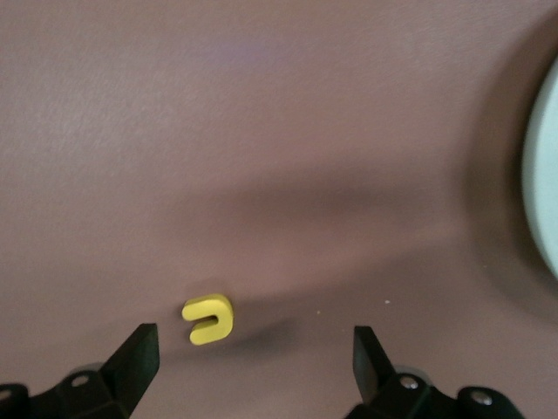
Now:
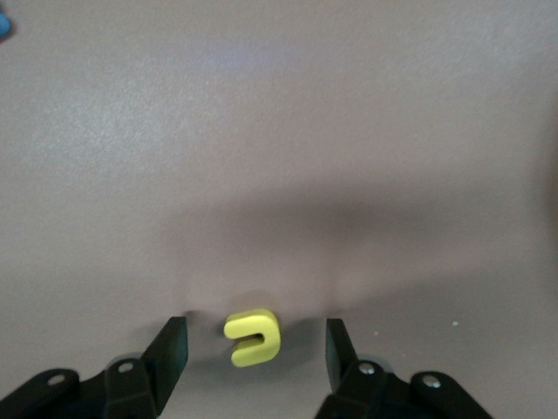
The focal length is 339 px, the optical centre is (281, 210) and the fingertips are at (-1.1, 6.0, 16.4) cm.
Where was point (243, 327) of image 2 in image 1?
[200, 310]
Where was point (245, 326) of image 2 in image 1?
[201, 309]
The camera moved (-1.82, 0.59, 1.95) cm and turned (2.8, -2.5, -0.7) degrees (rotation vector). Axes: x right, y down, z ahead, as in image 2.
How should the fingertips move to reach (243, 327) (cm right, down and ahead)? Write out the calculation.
Match in image 1: (200, 310)
Lens distortion: small
Without the rotation = (200, 310) rotated by (-2.8, 2.5, 0.7) degrees = (213, 326)
Shift in x = 213 - 243 = -30 px
Pixels from centre = 213 - 281 = -68 px
Depth = (focal length * move right - pixels from centre * move ahead) / shift = (339 * (-1.82) - (-68) * 1.95) / (-30) = (-616.98 - (-132.6)) / (-30) = -484.38 / (-30) = 16.1 cm
Right of the camera = (x - centre x) * depth / focal length = (243 - 281) * 16.1 / 339 = -1.8 cm
Down from the camera = (y - centre y) * depth / focal length = (327 - 210) * 16.1 / 339 = 5.6 cm
Offset = (right, down, depth) - fingertips = (-1.8, 5.6, 16.1) - (-1.1, 6.0, 16.4) = (-0.7, -0.4, -0.3) cm
Would the fingertips close on that exact spot? yes
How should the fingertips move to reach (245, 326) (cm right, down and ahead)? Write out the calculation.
Match in image 1: (201, 309)
Lens distortion: small
Without the rotation = (201, 309) rotated by (-2.8, 2.5, 0.7) degrees = (214, 325)
Shift in x = 214 - 245 = -31 px
Pixels from centre = 214 - 281 = -67 px
Depth = (focal length * move right - pixels from centre * move ahead) / shift = (339 * (-1.82) - (-67) * 1.95) / (-31) = (-616.98 - (-130.65)) / (-31) = -486.33 / (-31) = 15.7 cm
Right of the camera = (x - centre x) * depth / focal length = (245 - 281) * 15.7 / 339 = -1.7 cm
Down from the camera = (y - centre y) * depth / focal length = (326 - 210) * 15.7 / 339 = 5.4 cm
Offset = (right, down, depth) - fingertips = (-1.7, 5.4, 15.7) - (-1.1, 6.0, 16.4) = (-0.6, -0.6, -0.7) cm
Would the fingertips close on that exact spot? yes
